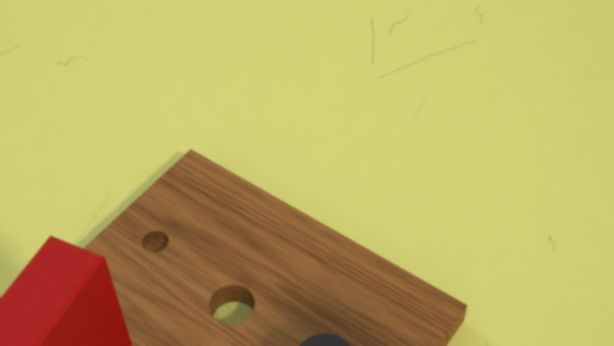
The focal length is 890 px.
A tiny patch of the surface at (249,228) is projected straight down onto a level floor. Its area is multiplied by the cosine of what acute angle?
Approximately 0 deg
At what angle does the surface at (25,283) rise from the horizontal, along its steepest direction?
Approximately 0 deg
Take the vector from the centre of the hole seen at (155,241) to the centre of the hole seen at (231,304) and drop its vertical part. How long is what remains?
Approximately 3 centimetres
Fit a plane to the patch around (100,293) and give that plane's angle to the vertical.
Approximately 0 deg
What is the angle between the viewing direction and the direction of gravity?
Approximately 41 deg
